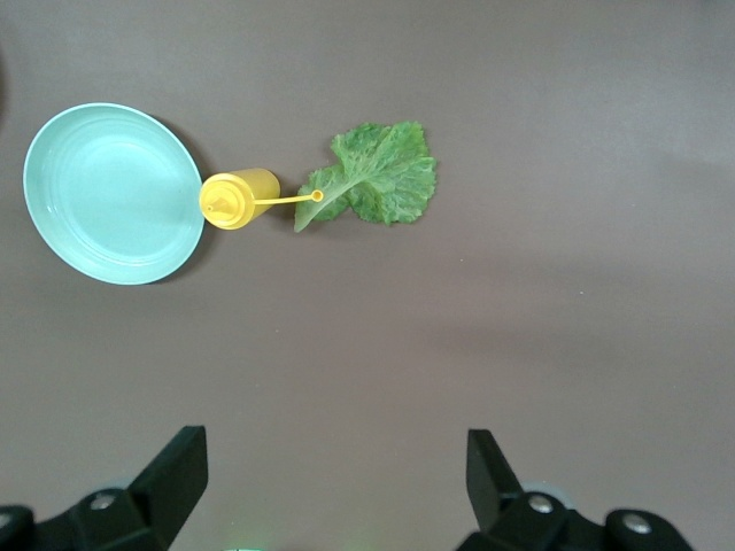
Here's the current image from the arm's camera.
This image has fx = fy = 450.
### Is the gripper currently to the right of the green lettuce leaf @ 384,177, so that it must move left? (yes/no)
no

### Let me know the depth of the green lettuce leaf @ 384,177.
0.488 meters

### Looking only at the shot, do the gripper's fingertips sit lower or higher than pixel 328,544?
higher

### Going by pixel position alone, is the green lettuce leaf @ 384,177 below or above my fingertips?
above

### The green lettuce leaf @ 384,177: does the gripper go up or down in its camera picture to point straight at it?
up

